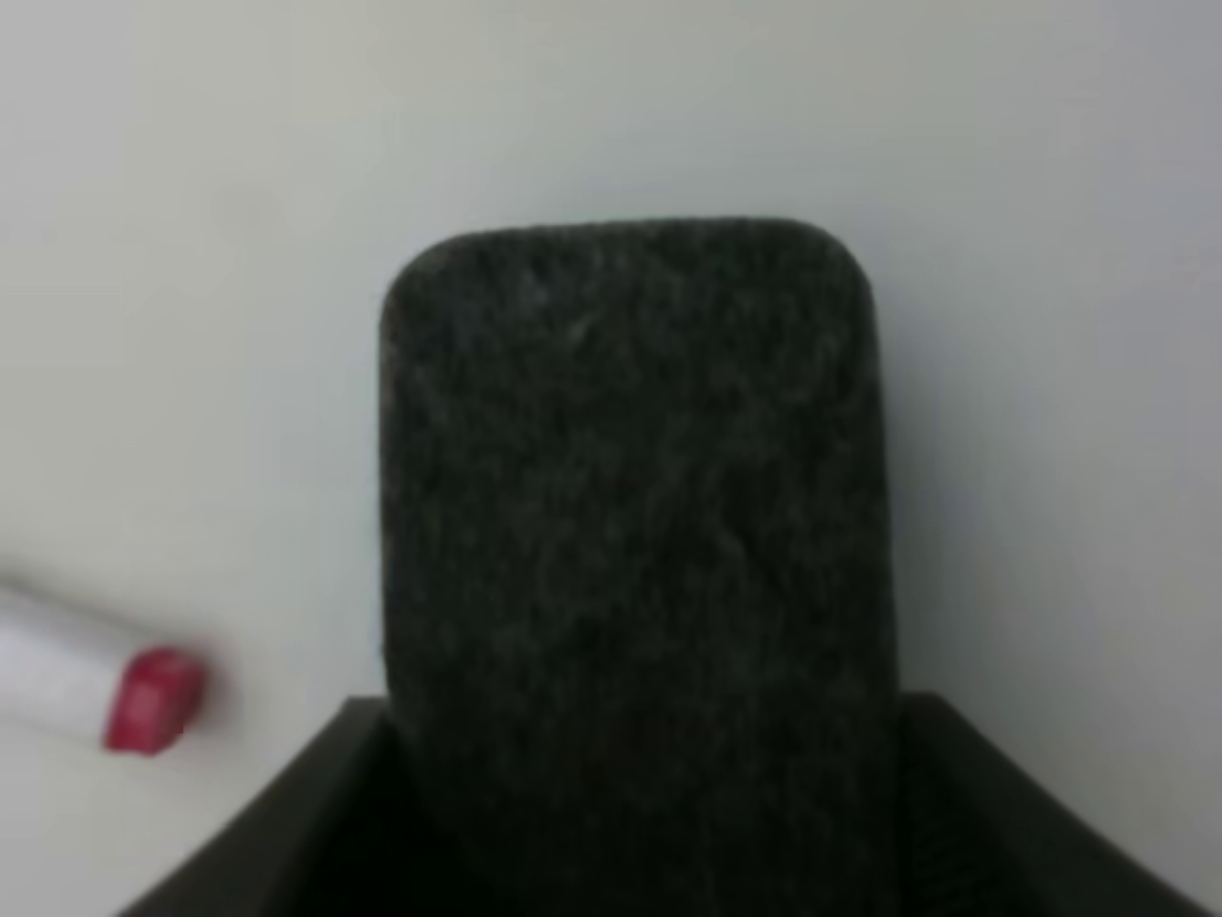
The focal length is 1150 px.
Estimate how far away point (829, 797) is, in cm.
10.8
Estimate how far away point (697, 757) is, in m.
0.109
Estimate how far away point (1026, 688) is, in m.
0.145
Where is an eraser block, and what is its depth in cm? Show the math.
Pixel: (631, 497)
Endpoints: (382, 578), (889, 565)
Apparent size = sqrt((889 - 382)^2 + (578 - 565)^2) = 507 px
Real size ≈ 4.9 cm
Depth = focal length * real size / apparent size = 1150 * 4.9 / 507 = 11.1 cm
